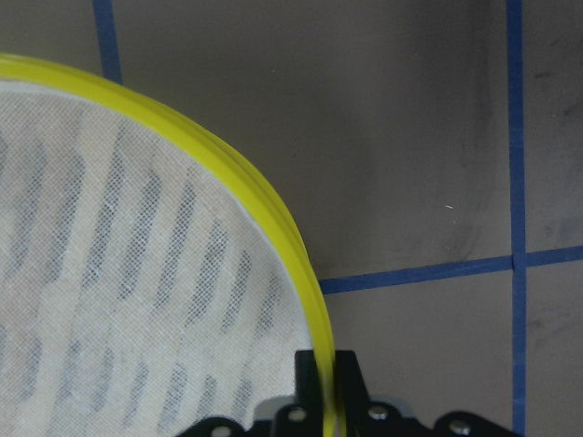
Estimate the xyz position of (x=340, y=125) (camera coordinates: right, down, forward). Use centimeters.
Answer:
(3.0, -5.6, 25.9)

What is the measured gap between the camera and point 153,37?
0.241m

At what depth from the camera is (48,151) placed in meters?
0.158

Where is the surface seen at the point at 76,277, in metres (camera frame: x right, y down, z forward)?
(-0.084, 0.023, 0.169)

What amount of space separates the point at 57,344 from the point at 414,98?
0.227m

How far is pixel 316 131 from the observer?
0.258 meters

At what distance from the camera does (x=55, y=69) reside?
4.82 inches

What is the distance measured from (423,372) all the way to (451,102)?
0.178 metres

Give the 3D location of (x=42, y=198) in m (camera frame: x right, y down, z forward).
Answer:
(-0.093, -0.007, 0.162)

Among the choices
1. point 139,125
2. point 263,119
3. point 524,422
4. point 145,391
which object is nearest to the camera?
point 139,125

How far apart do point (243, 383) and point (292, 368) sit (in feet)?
0.072

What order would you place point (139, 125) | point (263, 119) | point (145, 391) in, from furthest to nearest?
1. point (263, 119)
2. point (145, 391)
3. point (139, 125)

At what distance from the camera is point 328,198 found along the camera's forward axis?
26.6 cm

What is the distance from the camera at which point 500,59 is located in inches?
10.34

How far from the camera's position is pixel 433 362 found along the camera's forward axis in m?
0.291

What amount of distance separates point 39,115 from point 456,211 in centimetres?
23.3

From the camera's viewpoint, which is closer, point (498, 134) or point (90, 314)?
point (90, 314)

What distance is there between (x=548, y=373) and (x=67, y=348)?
0.305 m

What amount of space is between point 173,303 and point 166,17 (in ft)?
0.534

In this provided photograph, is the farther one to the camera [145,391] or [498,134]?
[498,134]

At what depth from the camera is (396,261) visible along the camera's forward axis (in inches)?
10.89

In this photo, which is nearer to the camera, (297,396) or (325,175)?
(297,396)

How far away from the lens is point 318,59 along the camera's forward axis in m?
0.252
